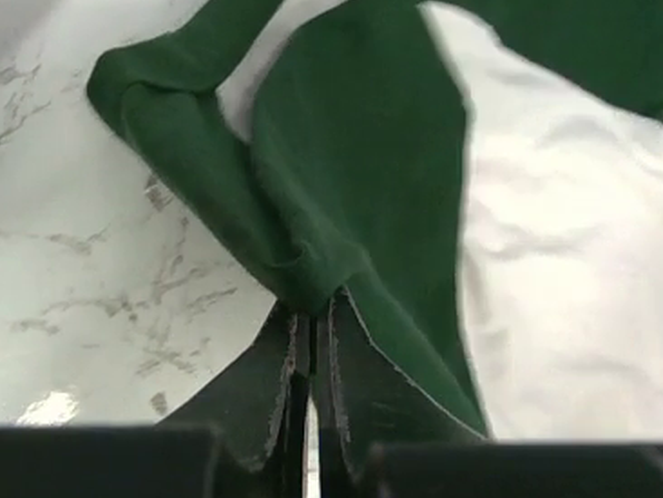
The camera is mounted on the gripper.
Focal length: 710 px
The distance between the lens and the point at (403, 229) is 34 cm.
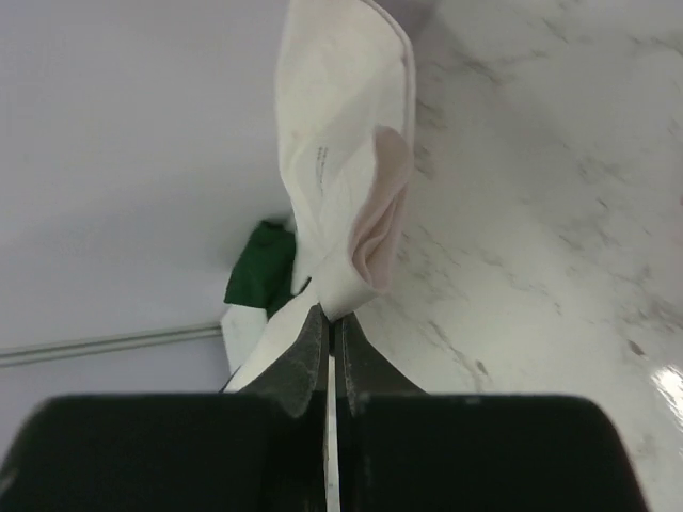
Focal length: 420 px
The distance between the lens and the point at (42, 124) is 39 cm.
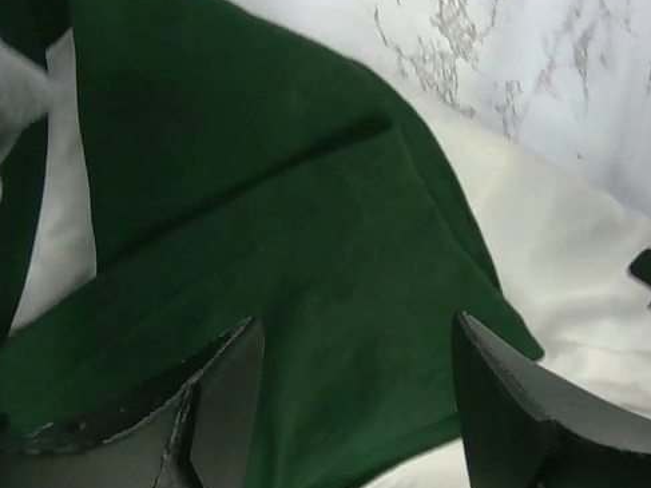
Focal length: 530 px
The distance between the lens and the point at (0, 269) is 19 cm.
